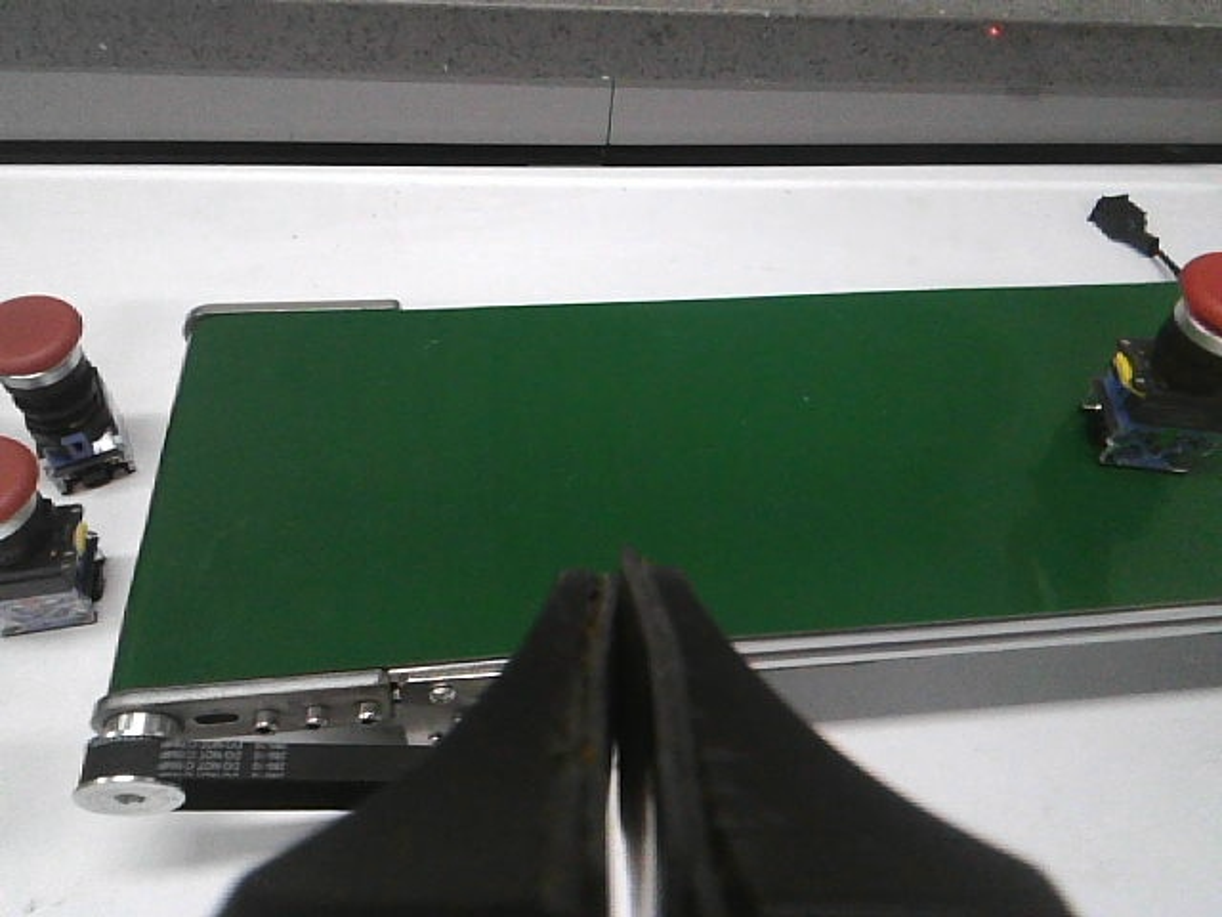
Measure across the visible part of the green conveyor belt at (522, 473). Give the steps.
Real span ≈ 32.7 cm
Edges: (154, 503), (1080, 428)
Span in the image = √((1080 - 154)² + (503 - 428)²) = 929 px
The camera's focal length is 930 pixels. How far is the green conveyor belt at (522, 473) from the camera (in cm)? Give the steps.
Depth = focal length · real span / span in the image = 930 · 32.7 / 929 = 32.7 cm
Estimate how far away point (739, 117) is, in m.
0.54
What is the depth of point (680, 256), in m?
0.50
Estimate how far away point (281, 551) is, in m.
0.30
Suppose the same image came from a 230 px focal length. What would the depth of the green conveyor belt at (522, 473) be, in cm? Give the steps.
Depth = focal length · real span / span in the image = 230 · 32.7 / 929 = 8.1 cm
